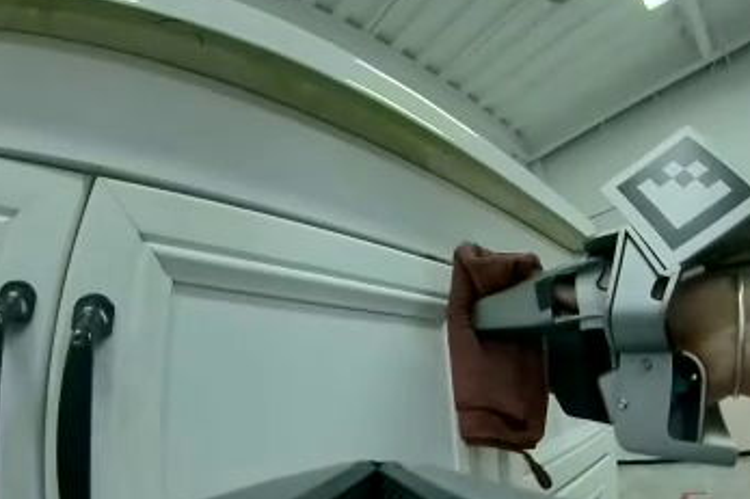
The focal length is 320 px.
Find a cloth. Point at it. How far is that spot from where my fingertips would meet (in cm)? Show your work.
Where the fingertips would meet: pixel (388, 448), depth ≈ 11.0 cm
Cloth: pixel (500, 376), depth ≈ 20.8 cm
Ahead = object depth − fingertip depth = 20.8 − 11.0 = 9.8 cm
Right of the fingertips ≈ 8.3 cm
Down from the fingertips ≈ 0.0 cm
Total distance = √(ahead² + right² + down²) = √(9.8² + 8.3² + 0.0²) = 12.8 cm
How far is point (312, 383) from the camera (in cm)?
17.9
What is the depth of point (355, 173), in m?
0.24
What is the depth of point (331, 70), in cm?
20.3
